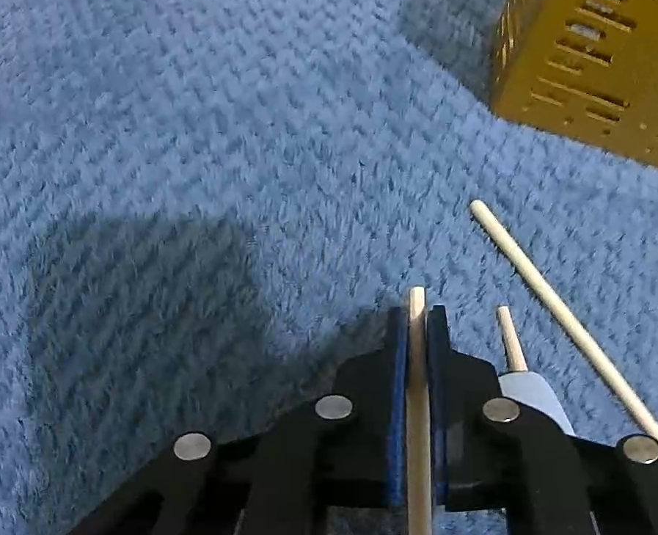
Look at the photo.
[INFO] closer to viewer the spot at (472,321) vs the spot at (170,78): The spot at (472,321)
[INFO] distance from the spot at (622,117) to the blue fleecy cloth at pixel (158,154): 21.8 centimeters
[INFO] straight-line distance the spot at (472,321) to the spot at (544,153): 9.8 centimeters
